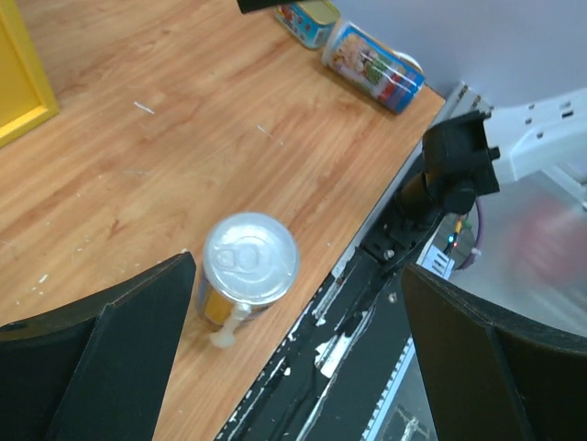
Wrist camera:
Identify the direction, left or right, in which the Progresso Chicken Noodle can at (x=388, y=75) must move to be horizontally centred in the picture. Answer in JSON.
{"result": "left"}
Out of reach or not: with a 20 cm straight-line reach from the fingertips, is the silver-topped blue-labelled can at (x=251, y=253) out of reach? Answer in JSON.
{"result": false}
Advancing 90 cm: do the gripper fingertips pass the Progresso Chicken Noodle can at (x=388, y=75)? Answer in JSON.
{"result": true}
